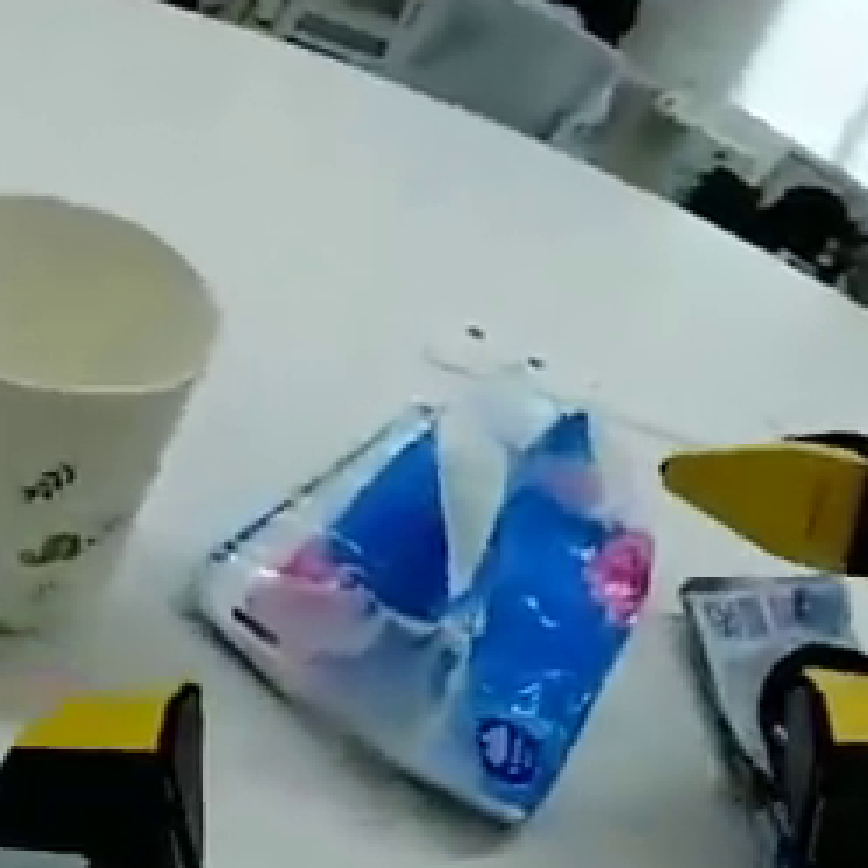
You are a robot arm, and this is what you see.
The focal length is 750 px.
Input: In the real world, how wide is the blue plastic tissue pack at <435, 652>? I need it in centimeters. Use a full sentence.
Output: To grasp the blue plastic tissue pack at <435, 652>, the gripper must open about 10.7 cm.
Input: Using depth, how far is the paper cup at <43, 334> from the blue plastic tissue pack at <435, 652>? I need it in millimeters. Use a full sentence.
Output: The estimated distance from the blue plastic tissue pack at <435, 652> to the paper cup at <43, 334> is 116 mm.
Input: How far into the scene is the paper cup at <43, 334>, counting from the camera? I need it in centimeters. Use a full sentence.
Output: In this image, the depth of the paper cup at <43, 334> is roughly 15.2 cm.
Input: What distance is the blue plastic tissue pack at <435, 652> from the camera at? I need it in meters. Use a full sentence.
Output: The distance from the camera to the blue plastic tissue pack at <435, 652> is 0.157 m.
